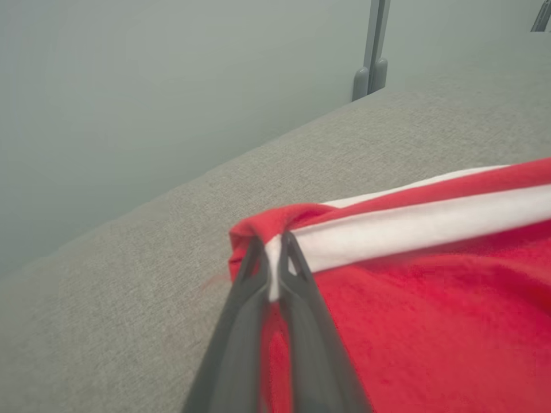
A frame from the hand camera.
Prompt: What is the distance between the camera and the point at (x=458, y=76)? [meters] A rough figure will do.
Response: 0.35

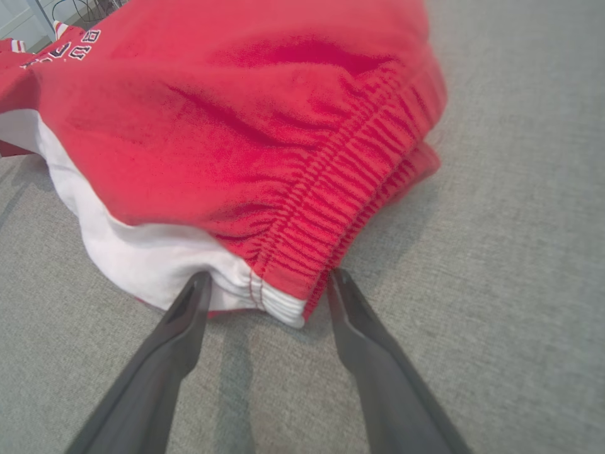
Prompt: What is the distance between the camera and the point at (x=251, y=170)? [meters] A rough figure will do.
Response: 0.09

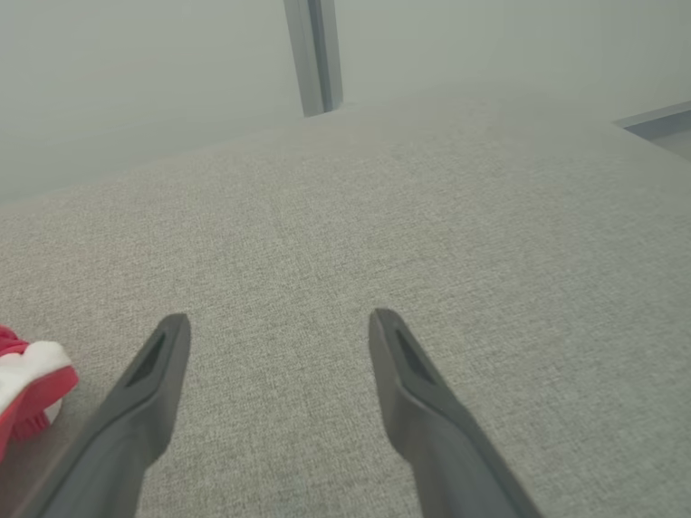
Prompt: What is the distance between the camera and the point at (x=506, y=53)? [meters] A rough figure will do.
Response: 0.70

